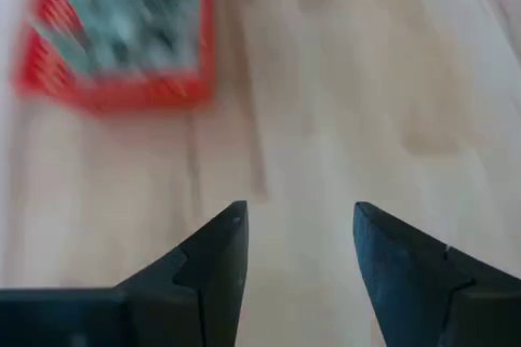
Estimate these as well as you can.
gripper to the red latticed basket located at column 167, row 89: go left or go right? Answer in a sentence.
Aligning the TCP with the red latticed basket located at column 167, row 89 requires a shift to the left.

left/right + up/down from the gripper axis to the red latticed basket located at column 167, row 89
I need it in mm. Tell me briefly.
Move the gripper 67 mm left and 24 mm up.

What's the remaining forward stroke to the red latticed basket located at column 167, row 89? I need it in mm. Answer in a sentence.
Depth-wise, along the approach, the red latticed basket located at column 167, row 89 lies in front of the fingers by 98 mm.

